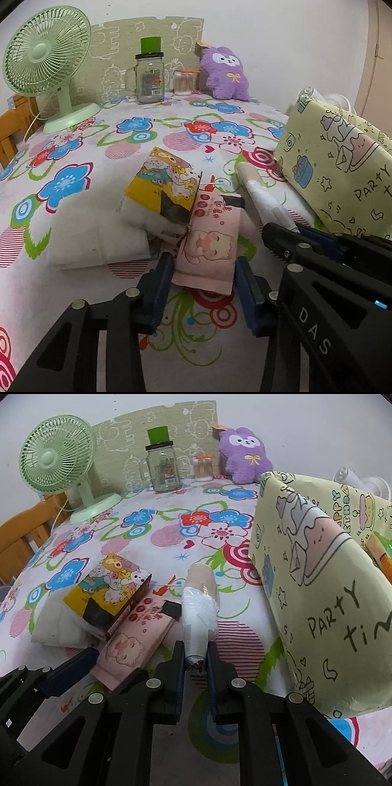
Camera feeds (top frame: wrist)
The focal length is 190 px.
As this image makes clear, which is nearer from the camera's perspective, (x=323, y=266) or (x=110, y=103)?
(x=323, y=266)

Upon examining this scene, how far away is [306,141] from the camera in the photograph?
155 millimetres

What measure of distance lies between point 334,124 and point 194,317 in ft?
0.60

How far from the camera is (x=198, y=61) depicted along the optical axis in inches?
20.01

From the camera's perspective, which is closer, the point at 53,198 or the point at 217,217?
the point at 217,217

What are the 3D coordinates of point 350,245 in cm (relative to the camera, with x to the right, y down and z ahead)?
(9.8, 2.9, 8.4)

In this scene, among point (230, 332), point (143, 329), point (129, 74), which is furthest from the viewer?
point (129, 74)

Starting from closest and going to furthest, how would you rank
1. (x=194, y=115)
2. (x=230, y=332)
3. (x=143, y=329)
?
1. (x=143, y=329)
2. (x=230, y=332)
3. (x=194, y=115)

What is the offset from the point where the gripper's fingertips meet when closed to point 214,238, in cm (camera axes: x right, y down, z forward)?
(0.9, -1.5, 0.1)

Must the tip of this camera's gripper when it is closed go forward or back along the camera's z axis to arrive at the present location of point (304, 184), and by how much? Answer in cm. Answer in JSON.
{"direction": "forward", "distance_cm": 4.1}

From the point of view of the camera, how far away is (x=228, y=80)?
0.45 metres

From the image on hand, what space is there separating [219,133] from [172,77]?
1.298 ft

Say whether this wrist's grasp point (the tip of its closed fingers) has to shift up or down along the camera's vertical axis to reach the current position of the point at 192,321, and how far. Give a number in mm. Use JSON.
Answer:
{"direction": "down", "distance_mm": 32}

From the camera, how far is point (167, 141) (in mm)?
261

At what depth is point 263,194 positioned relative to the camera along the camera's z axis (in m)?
0.14

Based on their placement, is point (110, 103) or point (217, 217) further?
point (110, 103)

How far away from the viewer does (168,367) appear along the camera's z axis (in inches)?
2.83

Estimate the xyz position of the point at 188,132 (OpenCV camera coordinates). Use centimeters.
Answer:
(-1.2, -10.4, 28.7)

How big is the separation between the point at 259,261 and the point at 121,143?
243mm

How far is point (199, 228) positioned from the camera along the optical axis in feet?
0.44

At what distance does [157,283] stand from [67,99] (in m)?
0.51

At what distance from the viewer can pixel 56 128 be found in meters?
0.34

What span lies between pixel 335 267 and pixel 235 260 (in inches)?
2.58

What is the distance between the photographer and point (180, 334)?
89 mm

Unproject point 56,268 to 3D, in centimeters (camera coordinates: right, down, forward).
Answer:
(-11.6, 5.6, 11.2)

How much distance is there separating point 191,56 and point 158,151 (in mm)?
548

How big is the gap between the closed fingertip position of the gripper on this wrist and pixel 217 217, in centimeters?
3.4
